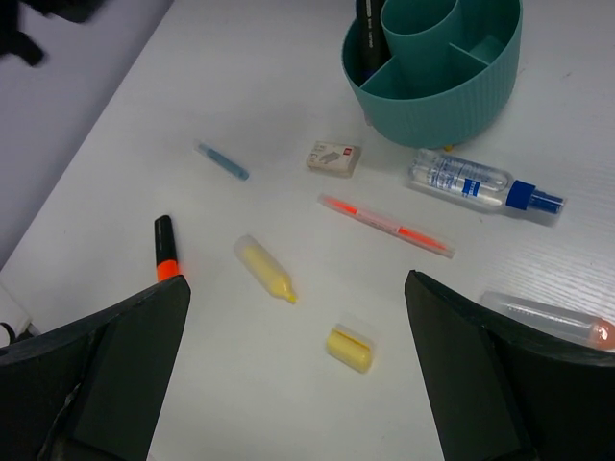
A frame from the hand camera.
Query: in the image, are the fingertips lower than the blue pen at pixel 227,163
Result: Yes.
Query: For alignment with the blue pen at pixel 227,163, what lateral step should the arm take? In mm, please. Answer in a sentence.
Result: The lateral offset of the blue pen at pixel 227,163 from the gripper fingertips is 100 mm left.
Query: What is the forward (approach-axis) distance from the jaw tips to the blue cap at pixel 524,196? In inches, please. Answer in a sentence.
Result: Moving straight along its axis, the tool tip reaches the level of the blue cap at pixel 524,196 after 5.3 in.
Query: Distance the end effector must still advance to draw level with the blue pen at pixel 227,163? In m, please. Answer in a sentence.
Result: Along where the gripper points, the separation between its tips and the blue pen at pixel 227,163 is 0.305 m.
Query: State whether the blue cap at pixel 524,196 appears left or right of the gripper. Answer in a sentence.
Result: Relative to the end effector, the blue cap at pixel 524,196 falls on the right.
